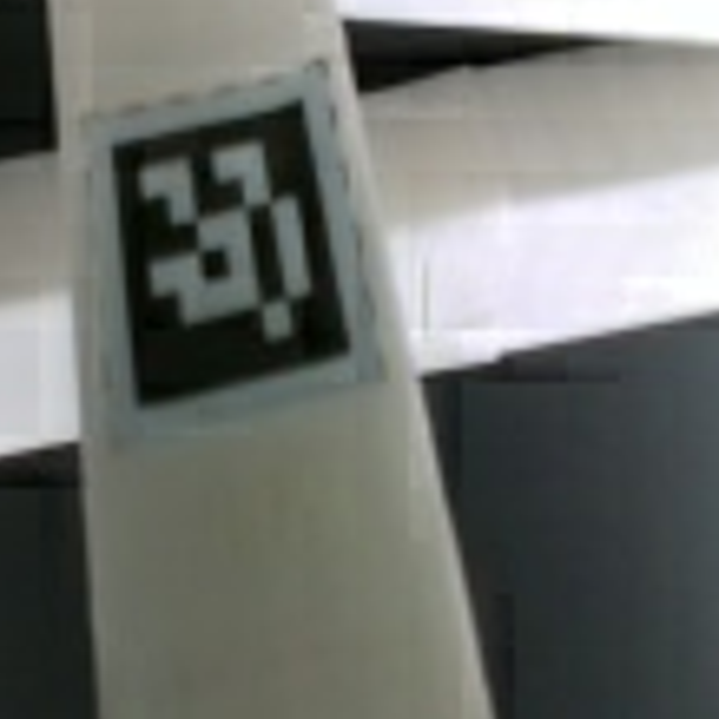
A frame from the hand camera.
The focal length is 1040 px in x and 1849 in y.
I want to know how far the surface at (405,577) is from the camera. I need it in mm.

86 millimetres

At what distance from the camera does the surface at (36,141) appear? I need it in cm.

21 centimetres

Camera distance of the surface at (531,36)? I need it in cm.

23 centimetres

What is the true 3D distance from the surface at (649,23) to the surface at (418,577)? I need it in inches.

5 inches

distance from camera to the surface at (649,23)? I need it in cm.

20 centimetres

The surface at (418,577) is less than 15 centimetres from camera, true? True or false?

true

